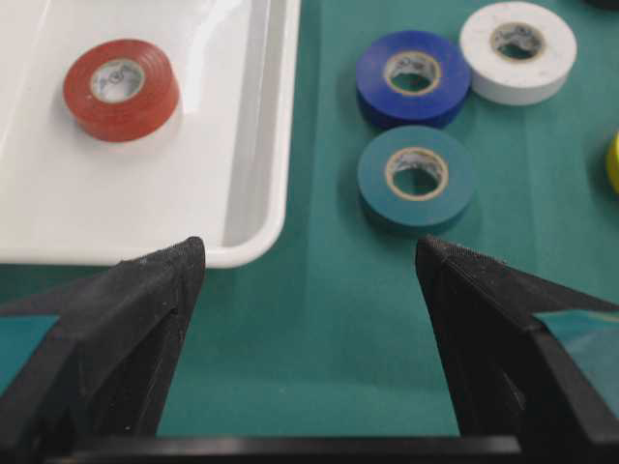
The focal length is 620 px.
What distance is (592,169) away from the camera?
0.392 meters

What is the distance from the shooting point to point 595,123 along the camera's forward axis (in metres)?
0.408

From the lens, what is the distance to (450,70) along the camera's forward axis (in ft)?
1.341

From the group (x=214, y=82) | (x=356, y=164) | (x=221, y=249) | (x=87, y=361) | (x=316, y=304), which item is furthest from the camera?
(x=214, y=82)

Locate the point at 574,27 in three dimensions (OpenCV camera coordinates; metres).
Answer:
(0.194, -0.147, 0.446)

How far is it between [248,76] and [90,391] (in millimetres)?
369

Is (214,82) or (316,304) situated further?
(214,82)

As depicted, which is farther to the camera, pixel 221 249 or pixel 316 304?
pixel 316 304

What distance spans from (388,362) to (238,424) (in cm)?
8.9

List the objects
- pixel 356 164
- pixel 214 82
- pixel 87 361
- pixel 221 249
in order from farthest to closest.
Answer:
1. pixel 214 82
2. pixel 356 164
3. pixel 221 249
4. pixel 87 361

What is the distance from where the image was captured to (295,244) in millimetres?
377

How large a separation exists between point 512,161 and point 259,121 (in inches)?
6.62

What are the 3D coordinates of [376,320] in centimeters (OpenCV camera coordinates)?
(4.0, 5.2, 35.3)

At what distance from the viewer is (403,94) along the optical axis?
0.403m

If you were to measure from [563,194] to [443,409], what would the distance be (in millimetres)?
157

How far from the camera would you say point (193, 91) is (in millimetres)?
434

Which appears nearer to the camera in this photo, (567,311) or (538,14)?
(567,311)

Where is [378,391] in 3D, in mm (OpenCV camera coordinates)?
(39, 88, 334)

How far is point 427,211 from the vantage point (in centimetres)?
36.4

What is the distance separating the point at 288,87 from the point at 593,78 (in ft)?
0.700

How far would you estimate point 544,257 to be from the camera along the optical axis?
0.366m

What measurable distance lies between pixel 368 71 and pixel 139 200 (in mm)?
174

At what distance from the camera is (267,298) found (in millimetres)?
362
